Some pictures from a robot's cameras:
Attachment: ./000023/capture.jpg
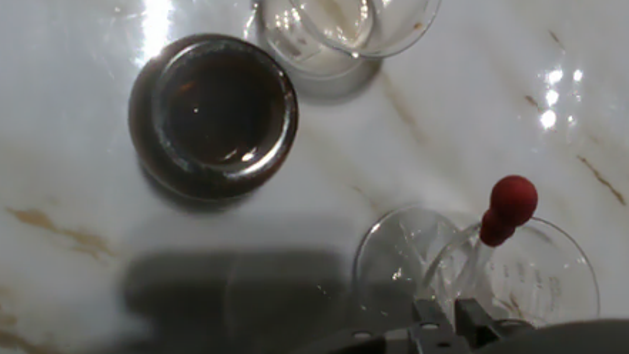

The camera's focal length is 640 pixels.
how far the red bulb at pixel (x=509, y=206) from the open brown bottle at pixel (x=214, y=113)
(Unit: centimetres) 9.1
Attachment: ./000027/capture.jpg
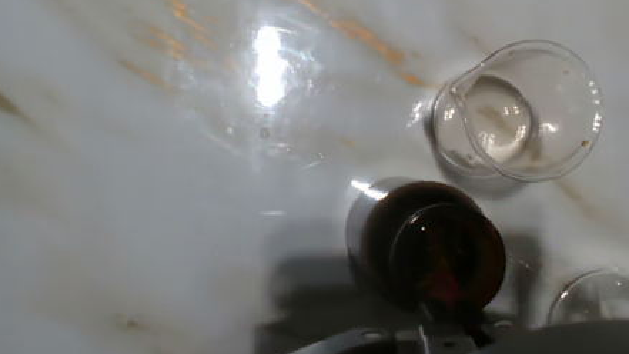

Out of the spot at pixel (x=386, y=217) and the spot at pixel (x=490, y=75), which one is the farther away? spot at pixel (x=490, y=75)
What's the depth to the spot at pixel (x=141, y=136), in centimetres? 32.5
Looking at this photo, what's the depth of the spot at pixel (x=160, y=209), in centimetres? 32.6
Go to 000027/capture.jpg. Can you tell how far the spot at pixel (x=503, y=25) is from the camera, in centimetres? 33.3
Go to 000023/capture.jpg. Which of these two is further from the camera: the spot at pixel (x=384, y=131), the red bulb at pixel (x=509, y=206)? spot at pixel (x=384, y=131)
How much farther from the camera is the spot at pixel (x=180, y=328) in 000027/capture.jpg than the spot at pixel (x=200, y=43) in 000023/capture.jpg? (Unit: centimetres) 13.7
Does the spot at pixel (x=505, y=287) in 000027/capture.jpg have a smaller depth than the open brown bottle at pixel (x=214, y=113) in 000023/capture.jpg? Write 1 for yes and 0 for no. 0
